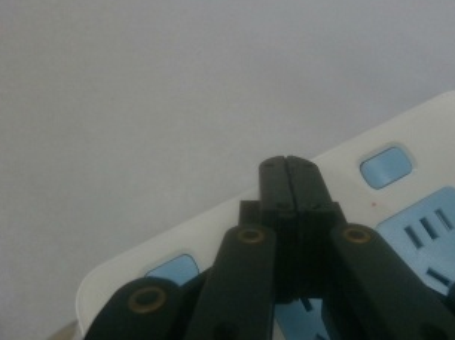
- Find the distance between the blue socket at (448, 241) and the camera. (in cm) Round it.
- I'd say 11 centimetres.
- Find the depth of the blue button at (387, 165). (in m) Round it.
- Close to 0.12 metres.
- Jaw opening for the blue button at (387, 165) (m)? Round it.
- Best guess: 0.01 metres.
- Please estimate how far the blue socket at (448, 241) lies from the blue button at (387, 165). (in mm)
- About 32 millimetres.
